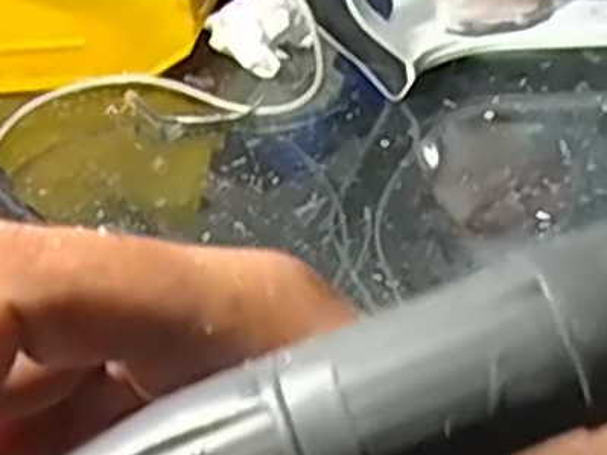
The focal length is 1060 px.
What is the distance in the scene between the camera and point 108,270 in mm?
156

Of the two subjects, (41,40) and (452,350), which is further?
(41,40)

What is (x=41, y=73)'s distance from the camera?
605 millimetres

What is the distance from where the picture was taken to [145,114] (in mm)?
556

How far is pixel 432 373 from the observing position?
0.15m

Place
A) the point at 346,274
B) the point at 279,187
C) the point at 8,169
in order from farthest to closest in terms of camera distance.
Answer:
the point at 8,169, the point at 279,187, the point at 346,274

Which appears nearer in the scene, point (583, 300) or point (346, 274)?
point (583, 300)

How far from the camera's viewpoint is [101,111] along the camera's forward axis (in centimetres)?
57.6

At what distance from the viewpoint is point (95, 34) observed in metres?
0.58

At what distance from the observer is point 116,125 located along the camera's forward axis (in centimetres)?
56.8

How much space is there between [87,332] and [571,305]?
0.228 ft

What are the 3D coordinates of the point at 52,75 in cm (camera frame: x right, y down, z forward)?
(-14.1, -8.6, 60.5)

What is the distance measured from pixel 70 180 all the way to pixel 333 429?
390 millimetres

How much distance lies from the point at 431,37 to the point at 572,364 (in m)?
0.42

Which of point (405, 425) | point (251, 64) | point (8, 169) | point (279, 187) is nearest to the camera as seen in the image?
point (405, 425)

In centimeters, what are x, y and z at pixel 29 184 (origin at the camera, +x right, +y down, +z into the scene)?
(-13.0, -2.0, 51.4)

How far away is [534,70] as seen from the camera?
565 mm

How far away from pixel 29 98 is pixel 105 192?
13.2 centimetres

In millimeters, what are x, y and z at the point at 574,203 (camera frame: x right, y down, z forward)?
(114, -10, 441)

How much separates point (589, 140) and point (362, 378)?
14.27 inches

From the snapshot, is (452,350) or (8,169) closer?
(452,350)

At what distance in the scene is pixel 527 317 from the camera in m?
0.15
